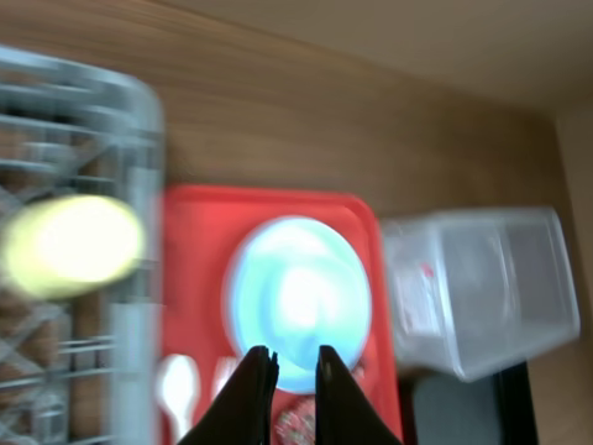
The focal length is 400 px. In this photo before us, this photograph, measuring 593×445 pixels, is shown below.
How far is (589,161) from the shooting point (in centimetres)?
87.6

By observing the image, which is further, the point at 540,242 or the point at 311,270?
the point at 540,242

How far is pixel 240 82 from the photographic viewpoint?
1.510 feet

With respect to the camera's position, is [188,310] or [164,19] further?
[164,19]

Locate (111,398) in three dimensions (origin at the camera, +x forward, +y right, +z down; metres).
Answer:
(0.330, -0.154, 0.146)

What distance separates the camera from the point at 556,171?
886mm

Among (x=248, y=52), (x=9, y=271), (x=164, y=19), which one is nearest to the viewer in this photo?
(x=9, y=271)

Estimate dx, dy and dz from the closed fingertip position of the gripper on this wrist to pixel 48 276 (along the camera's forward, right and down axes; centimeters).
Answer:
(15.9, -15.8, 0.0)

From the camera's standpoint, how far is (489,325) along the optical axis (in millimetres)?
644

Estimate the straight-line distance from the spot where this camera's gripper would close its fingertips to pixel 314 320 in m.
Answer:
0.371

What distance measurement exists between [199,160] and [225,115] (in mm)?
63

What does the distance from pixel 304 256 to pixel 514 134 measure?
590mm

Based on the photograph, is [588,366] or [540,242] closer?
[540,242]

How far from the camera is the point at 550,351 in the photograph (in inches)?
29.33

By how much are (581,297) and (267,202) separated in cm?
78.4

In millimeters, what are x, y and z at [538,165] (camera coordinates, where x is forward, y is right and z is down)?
(840, 509, -121)

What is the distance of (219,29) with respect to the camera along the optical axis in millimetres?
457

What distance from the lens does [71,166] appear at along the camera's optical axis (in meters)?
0.332

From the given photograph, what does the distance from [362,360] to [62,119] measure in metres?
0.405

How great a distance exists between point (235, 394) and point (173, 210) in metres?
0.341

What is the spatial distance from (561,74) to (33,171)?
0.789m

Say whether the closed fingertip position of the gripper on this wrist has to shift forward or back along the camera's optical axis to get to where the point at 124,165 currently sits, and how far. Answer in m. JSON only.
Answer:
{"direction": "forward", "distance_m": 0.242}

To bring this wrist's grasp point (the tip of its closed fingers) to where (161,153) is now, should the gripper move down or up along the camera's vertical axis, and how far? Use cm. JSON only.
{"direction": "up", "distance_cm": 10.2}

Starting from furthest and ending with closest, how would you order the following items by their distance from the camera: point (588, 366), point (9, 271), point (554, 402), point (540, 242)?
point (588, 366) > point (554, 402) > point (540, 242) > point (9, 271)

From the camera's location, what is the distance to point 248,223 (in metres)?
0.433

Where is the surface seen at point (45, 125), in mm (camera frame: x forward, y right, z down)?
(324, -205, -79)

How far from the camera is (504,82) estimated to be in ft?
2.286
